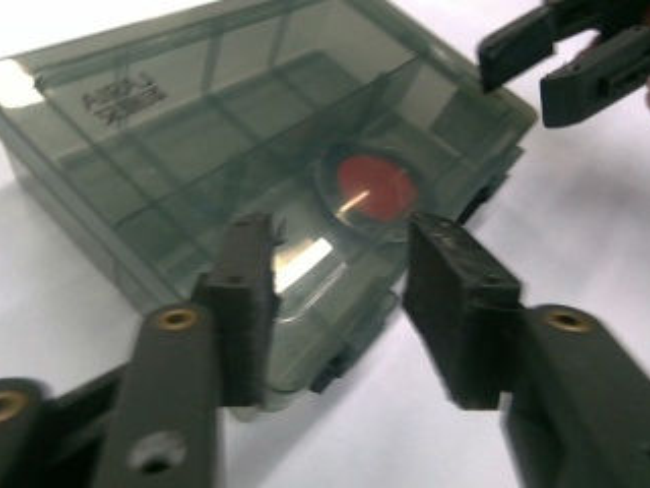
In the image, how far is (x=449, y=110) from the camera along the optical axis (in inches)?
9.73

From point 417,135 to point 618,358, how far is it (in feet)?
0.695

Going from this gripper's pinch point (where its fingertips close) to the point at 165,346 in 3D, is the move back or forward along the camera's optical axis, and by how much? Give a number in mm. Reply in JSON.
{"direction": "back", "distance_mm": 48}

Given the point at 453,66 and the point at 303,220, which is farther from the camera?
the point at 453,66

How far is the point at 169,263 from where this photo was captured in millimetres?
160

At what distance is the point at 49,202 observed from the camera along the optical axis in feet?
0.494

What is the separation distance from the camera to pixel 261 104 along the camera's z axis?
229mm

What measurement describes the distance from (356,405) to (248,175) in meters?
0.094

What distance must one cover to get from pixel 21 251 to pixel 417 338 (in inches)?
5.99

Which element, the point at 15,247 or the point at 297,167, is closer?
the point at 15,247

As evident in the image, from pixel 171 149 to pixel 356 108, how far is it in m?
0.087

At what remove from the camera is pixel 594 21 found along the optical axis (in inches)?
8.59

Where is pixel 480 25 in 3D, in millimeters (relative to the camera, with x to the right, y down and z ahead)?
(129, -182, 375)

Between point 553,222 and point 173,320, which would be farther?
point 553,222

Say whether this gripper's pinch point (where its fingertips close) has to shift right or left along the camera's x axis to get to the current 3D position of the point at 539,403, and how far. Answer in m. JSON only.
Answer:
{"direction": "right", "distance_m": 0.028}

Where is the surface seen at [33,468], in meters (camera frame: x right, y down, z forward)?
(-0.036, 0.027, 0.051)

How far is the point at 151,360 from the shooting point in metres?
0.061

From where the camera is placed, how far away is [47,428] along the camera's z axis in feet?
0.182

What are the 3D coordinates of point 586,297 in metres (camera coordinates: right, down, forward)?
(0.133, 0.027, 0.233)

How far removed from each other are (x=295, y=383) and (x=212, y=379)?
5.7 cm

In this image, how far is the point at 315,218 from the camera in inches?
7.80

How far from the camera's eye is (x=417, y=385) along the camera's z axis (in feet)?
0.563

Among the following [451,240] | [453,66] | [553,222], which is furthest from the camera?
[553,222]

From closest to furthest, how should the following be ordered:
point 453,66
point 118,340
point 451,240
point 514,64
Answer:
point 451,240, point 118,340, point 514,64, point 453,66

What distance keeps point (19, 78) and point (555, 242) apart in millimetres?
257

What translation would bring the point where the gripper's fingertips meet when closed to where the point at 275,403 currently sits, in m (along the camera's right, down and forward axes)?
(-0.015, 0.039, 0.001)

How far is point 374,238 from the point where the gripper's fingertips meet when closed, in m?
0.093
